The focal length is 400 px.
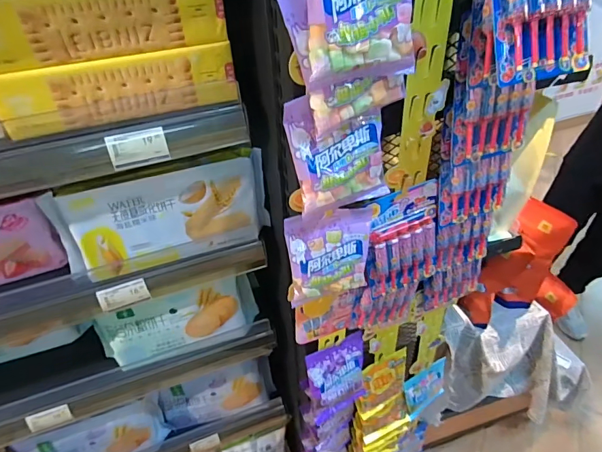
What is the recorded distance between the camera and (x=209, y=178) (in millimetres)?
569

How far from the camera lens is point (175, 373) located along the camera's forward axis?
839 mm

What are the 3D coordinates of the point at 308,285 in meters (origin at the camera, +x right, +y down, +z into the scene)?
(0.010, 0.082, 0.548)

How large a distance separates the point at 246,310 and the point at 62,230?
1.169ft

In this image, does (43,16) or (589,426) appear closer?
(43,16)

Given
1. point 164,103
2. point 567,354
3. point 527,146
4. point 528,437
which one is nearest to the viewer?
point 164,103

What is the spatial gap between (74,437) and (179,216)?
580 mm

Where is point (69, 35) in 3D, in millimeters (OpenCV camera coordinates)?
(-239, -197, 412)

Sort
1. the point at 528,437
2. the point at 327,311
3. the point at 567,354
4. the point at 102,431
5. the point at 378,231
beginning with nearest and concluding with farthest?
1. the point at 378,231
2. the point at 327,311
3. the point at 102,431
4. the point at 567,354
5. the point at 528,437

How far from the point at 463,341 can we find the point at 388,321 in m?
0.424

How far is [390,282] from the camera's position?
2.018 ft

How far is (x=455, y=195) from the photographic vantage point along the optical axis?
0.561 m

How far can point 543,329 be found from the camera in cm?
118.5

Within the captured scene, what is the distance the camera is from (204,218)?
0.601 m

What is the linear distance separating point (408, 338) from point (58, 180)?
0.691 m

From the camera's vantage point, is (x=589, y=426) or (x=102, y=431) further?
(x=589, y=426)

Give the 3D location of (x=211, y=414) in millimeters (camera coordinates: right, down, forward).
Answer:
(-211, 445, 943)

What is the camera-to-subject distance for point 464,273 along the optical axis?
70.5 cm

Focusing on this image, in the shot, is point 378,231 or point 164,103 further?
point 378,231

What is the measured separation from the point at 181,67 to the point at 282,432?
1011 mm

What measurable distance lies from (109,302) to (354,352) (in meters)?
0.428

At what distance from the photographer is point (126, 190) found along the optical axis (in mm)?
541

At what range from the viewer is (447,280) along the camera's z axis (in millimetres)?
698
